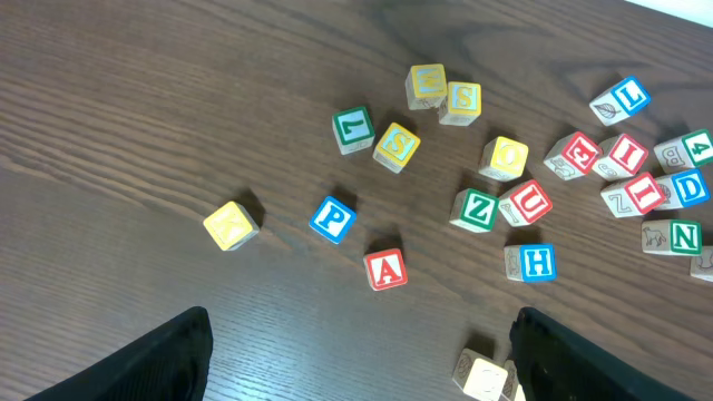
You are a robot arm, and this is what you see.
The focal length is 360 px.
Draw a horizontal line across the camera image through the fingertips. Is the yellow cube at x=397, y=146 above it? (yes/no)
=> Yes.
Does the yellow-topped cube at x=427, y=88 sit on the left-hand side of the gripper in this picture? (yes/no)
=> No.
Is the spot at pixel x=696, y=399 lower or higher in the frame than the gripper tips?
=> Lower.
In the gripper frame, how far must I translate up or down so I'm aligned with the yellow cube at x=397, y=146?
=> Down 2.4cm.
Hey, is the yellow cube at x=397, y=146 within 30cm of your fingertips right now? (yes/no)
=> Yes.
